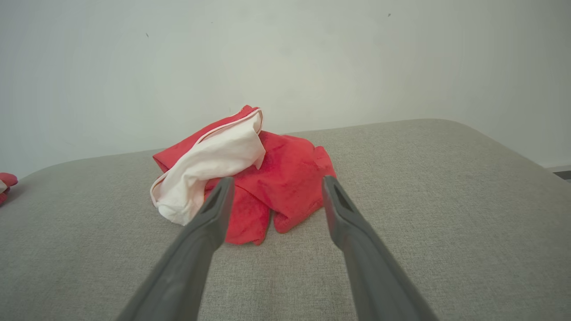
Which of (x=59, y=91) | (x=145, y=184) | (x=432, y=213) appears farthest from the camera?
(x=59, y=91)

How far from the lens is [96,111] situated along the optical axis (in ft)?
2.02

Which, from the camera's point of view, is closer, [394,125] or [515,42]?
[394,125]

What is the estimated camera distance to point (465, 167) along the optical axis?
0.28m

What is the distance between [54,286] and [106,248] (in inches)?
2.24

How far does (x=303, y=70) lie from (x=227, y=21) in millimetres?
211

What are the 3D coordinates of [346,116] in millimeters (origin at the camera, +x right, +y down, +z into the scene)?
(165, -171, 604)

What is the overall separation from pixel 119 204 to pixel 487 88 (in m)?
0.85

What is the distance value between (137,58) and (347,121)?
57.9 centimetres

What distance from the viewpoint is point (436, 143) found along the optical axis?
0.34 meters

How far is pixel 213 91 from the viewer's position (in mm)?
581

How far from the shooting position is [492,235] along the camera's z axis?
0.636 feet

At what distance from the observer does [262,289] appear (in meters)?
0.18

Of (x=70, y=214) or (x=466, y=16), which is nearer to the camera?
(x=70, y=214)

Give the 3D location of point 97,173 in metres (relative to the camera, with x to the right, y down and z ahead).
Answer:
(-0.367, -0.009, 0.410)

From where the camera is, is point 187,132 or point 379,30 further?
point 187,132

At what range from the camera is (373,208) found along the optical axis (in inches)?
9.32

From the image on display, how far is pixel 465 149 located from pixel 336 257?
0.928 ft

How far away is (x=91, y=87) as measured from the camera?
583 mm

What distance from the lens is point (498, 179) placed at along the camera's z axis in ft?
0.84

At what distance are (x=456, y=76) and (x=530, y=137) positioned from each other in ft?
1.06

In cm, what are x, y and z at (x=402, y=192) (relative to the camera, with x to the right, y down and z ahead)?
(13.4, 1.7, 25.2)

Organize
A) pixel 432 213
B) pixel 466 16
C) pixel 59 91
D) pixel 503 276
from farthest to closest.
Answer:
pixel 59 91 → pixel 466 16 → pixel 432 213 → pixel 503 276
